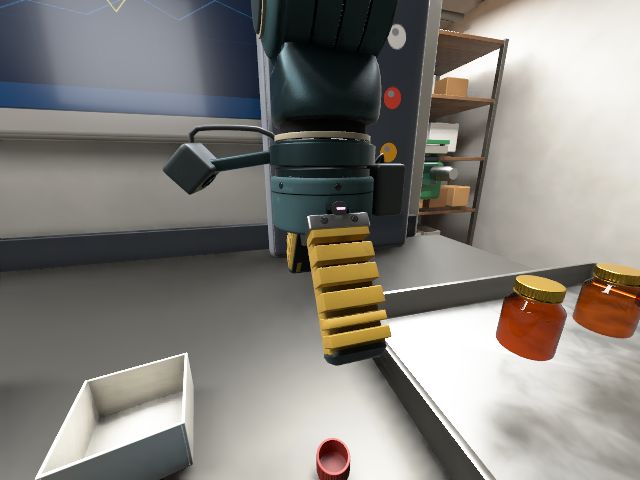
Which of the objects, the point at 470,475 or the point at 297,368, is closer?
the point at 470,475

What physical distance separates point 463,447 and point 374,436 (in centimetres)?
9.5

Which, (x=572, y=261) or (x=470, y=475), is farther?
(x=572, y=261)

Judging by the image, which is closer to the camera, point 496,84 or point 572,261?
point 572,261

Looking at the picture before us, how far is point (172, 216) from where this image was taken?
2.574ft

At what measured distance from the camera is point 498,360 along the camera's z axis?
368mm

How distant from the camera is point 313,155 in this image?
13.6 centimetres

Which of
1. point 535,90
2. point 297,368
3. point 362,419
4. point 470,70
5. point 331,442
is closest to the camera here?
point 331,442

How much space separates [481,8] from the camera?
2960 mm

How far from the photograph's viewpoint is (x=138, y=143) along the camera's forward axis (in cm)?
71.0

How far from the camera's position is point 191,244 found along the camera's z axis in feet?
2.637

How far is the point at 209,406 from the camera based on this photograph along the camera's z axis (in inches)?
11.89

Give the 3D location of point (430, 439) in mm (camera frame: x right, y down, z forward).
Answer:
(112, 202, 252)

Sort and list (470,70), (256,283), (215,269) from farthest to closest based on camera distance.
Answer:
1. (470,70)
2. (215,269)
3. (256,283)

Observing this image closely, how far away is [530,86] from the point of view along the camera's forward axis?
252.3 cm

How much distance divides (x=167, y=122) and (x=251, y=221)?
0.358 meters

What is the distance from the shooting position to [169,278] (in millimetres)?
647

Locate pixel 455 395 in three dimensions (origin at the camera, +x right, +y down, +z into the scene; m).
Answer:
(0.170, 0.195, 0.312)

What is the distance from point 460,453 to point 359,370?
155 mm

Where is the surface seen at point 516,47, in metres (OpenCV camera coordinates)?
(2.068, -2.026, 2.622)

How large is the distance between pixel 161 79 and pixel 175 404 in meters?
0.687

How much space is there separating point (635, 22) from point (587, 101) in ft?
1.676

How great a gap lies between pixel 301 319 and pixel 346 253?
0.367m
